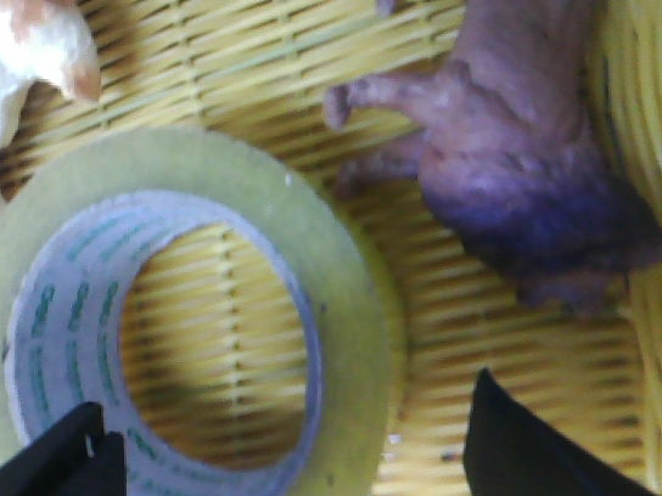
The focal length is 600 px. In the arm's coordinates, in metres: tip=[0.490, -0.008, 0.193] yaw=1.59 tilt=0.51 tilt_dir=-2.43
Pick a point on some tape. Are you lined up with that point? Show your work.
Tape: at (67, 249)
Where the gripper would land: (315, 426)
Error right in the picture ≈ -0.063 m
Error up in the picture ≈ 0.041 m
Picture right, in the arm's axes = (cos(yaw), sin(yaw)) = (cos(1.59), sin(1.59)) = (-0.019, 1.000)
Picture up, in the arm's axes = (-sin(yaw), cos(yaw)) = (-1.000, -0.019)
Move = error right × picture right + error up × picture up = -0.063 × (-0.019, 1.000) + 0.041 × (-1.000, -0.019) = (-0.040, -0.064) m
Goal = tip + move = (0.490, -0.008) + (-0.040, -0.064) = (0.450, -0.072) m
Distance to move = √((-0.040)² + (-0.064)²) = 0.075 m
Lined up (within 0.02 m)? 0.075 ≥ 0.02, so no
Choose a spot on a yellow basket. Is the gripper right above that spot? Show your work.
Yellow basket: at (237, 67)
Where the gripper would land: (315, 426)
Error right in the picture ≈ -0.034 m
Error up in the picture ≈ 0.098 m
Picture right, in the arm's axes = (cos(yaw), sin(yaw)) = (cos(1.59), sin(1.59)) = (-0.019, 1.000)
Picture up, in the arm's axes = (-sin(yaw), cos(yaw)) = (-1.000, -0.019)
Move = error right × picture right + error up × picture up = -0.034 × (-0.019, 1.000) + 0.098 × (-1.000, -0.019) = (-0.097, -0.036) m
Goal = tip + move = (0.490, -0.008) + (-0.097, -0.036) = (0.393, -0.044) m
Distance to move = √((-0.097)² + (-0.036)²) = 0.103 m
Lined up (within 0.02 m)? 0.103 ≥ 0.02, so no
